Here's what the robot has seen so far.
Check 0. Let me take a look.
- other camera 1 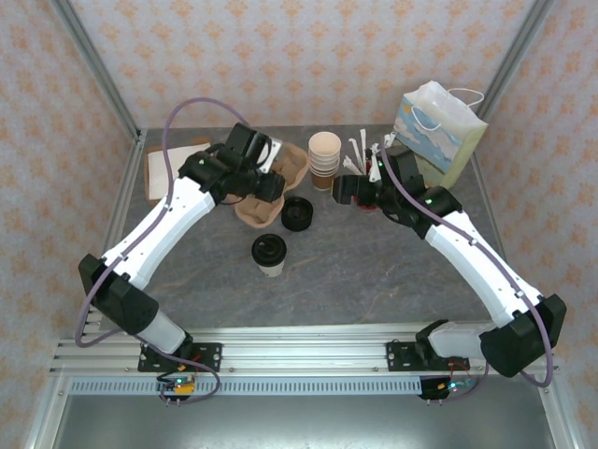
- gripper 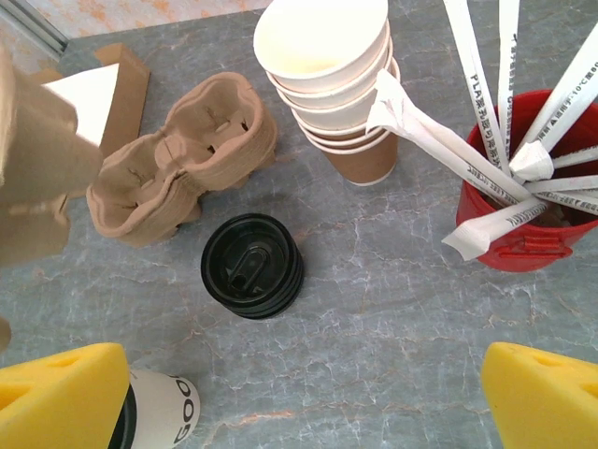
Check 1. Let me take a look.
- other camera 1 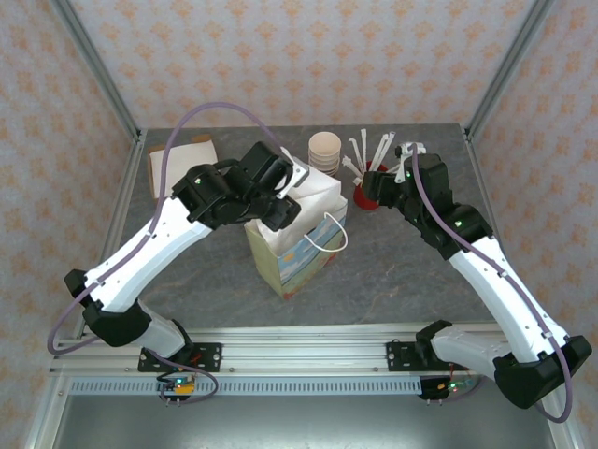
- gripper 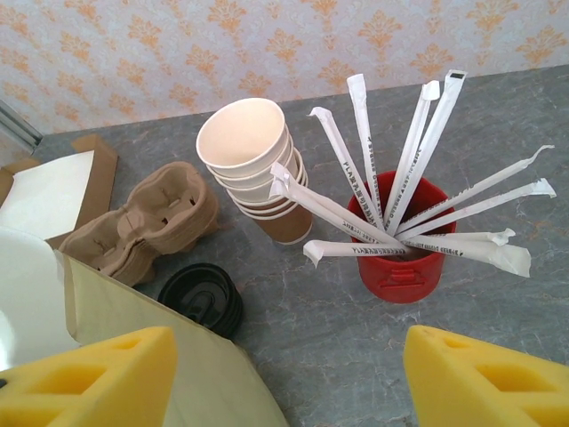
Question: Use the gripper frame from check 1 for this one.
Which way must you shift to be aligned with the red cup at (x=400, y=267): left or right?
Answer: Right.

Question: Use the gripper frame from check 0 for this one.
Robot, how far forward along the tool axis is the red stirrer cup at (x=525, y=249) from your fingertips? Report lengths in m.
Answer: 0.137 metres.

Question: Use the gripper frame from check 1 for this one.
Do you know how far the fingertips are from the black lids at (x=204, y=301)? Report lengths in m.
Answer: 0.330 metres.

